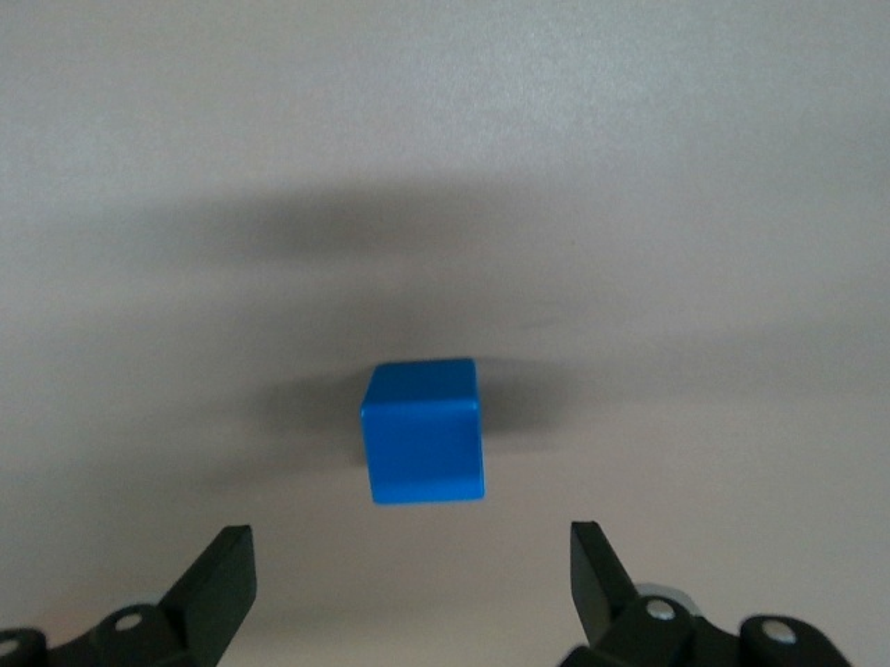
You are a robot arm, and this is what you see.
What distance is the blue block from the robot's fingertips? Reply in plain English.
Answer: Distance from the claw tips to the blue block is estimated at 6.2 centimeters.
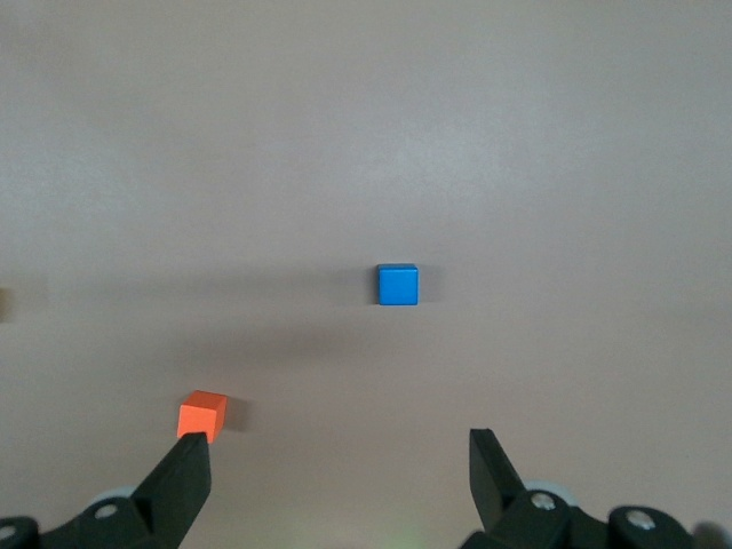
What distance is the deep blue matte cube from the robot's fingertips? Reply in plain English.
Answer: Distance from the claw tips to the deep blue matte cube is estimated at 41.3 centimeters.
